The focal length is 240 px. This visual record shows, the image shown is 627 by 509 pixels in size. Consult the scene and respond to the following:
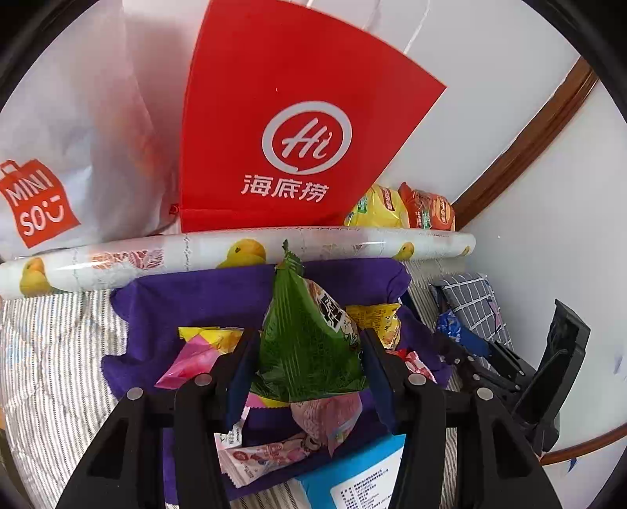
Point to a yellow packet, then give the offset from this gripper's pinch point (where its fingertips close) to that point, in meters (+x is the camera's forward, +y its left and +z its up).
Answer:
(372, 317), offset (0.140, -0.075, -0.017)

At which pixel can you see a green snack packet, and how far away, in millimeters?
[310,345], 97 millimeters

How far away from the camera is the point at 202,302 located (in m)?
0.223

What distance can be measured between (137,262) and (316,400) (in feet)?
0.633

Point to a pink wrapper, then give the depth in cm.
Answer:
(188,358), 15.4 cm

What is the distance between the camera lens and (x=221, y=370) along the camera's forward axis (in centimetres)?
7.9

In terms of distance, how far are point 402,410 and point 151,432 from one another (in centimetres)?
8.1

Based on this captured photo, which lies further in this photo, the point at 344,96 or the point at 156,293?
the point at 156,293

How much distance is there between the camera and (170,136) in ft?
0.749

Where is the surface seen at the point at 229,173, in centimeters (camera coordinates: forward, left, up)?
(20.8, 7.6, 9.5)

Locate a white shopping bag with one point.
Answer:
[59, 157]

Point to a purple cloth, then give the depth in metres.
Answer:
(204, 290), 0.224 metres

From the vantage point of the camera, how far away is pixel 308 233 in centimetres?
26.8

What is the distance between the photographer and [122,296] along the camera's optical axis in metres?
0.188

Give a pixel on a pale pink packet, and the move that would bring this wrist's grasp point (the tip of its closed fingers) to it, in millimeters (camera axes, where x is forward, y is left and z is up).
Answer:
(325,411), offset (22, -13, -65)

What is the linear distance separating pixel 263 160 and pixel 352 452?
0.280m

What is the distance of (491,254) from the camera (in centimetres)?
54.2

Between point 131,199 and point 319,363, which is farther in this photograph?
point 131,199

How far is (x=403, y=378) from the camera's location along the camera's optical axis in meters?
0.075

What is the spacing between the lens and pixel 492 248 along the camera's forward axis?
1.766 feet

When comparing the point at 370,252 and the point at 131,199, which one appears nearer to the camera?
the point at 131,199

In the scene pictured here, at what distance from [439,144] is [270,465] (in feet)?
1.839

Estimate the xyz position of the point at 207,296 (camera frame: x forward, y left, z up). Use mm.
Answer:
(226, 102, -23)
